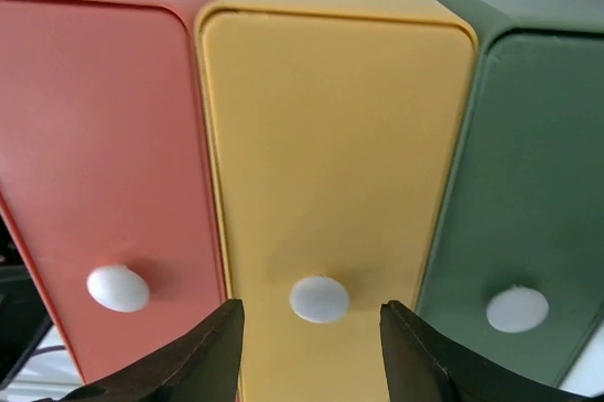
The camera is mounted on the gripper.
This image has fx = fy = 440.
> Is the straight-line distance from the robot's fingertips to the white knob at (115,288) at most 20cm? Reply YES or NO.
YES.
> Keeping the yellow drawer at (337,74) where it is, which way must the white knob at (115,288) be moved to reach it, right or left?
Right.
> To get the white knob at (115,288) to the yellow drawer at (337,74), which way does it have to go in the frame: down or up?
Up.
> Does moving the gripper forward 1cm result in the fingertips stopping short of the yellow drawer at (337,74)? Reply YES or NO.
YES.
